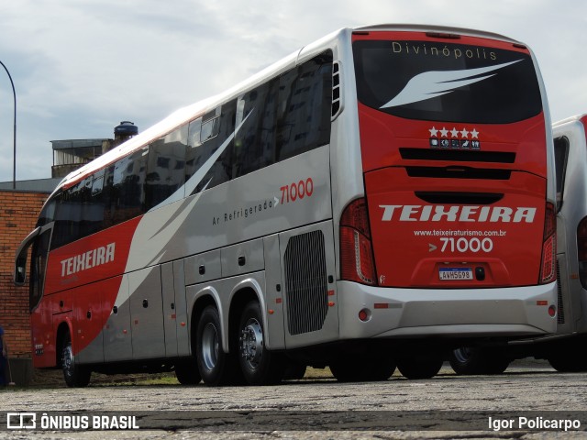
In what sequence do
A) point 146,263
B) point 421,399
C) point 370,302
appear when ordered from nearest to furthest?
point 421,399 → point 370,302 → point 146,263

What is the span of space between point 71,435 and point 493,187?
703cm

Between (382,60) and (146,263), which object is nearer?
(382,60)

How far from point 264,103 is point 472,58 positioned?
2.42m

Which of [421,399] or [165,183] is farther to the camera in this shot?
[165,183]

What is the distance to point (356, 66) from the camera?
1157 centimetres

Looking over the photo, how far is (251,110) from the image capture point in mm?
13273

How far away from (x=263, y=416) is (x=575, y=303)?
7.90 metres

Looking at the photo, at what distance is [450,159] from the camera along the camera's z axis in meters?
11.7

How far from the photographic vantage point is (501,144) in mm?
11914

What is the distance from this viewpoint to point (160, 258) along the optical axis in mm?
15539

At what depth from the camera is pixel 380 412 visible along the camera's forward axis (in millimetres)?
6699

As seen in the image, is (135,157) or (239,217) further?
(135,157)

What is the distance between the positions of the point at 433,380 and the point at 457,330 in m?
0.63

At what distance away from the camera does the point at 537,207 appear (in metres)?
12.1

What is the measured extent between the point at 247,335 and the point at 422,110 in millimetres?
3445

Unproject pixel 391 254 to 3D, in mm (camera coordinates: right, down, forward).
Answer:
(982, 346, 11461)

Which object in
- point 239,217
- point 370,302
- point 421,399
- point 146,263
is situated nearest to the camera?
point 421,399

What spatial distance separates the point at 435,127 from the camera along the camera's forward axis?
11.6 meters

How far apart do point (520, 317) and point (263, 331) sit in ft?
9.27

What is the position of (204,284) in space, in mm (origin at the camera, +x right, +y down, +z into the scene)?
(-1102, 805, 14188)

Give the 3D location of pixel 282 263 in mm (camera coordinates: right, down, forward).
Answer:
(-124, 472, 12336)

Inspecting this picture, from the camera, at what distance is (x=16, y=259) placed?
21.9 metres
